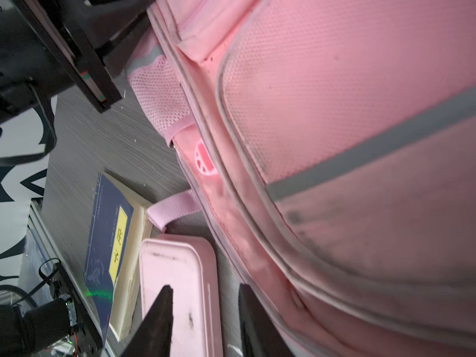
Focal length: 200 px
Would a gripper entering from the left border of the photo reach the blue book sooner than one entering from the right border? Answer: Yes.
Would a gripper entering from the right border of the photo reach the blue book sooner than one entering from the left border? Answer: No.
